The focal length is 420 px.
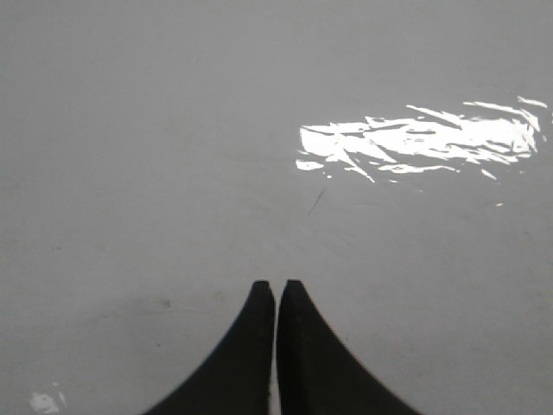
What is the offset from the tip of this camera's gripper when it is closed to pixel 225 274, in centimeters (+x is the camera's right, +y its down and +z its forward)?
(-2.4, 0.7, 8.7)

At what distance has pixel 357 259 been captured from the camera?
8.11 inches

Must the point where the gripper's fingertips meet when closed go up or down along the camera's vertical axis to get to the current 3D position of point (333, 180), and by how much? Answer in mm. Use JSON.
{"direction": "up", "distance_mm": 38}

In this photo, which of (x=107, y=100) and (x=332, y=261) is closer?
(x=332, y=261)

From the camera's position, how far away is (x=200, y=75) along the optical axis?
246 millimetres

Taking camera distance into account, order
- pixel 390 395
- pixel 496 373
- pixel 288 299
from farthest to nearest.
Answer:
pixel 496 373, pixel 288 299, pixel 390 395

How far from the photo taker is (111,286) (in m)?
0.201

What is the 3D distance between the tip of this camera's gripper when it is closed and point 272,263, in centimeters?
8.9

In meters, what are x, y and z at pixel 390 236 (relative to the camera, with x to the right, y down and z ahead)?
(0.056, 0.023, 0.210)

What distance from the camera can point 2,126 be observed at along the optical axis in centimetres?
23.3

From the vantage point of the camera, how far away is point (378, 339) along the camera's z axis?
192mm

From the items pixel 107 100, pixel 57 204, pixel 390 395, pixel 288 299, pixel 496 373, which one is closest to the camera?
pixel 390 395

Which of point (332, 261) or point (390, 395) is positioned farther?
point (332, 261)

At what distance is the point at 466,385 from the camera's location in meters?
0.184

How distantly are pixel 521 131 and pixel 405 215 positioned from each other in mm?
82

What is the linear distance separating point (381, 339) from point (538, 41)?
0.646 ft

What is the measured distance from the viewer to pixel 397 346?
191 millimetres

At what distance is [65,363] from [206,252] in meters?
0.076

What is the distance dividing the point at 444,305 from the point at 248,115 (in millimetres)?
138

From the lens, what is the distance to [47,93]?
0.791 feet

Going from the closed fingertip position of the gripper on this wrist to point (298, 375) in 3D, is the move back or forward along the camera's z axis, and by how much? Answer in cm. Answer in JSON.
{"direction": "back", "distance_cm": 4.3}

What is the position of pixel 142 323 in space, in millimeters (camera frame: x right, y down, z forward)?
(-61, 61, 194)

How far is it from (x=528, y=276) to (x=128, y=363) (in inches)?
7.37

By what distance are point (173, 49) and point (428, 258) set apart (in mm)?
183

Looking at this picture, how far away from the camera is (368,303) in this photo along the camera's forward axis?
198 mm

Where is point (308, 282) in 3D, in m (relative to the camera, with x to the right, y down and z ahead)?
(0.015, 0.044, 0.202)

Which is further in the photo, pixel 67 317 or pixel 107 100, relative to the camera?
pixel 107 100
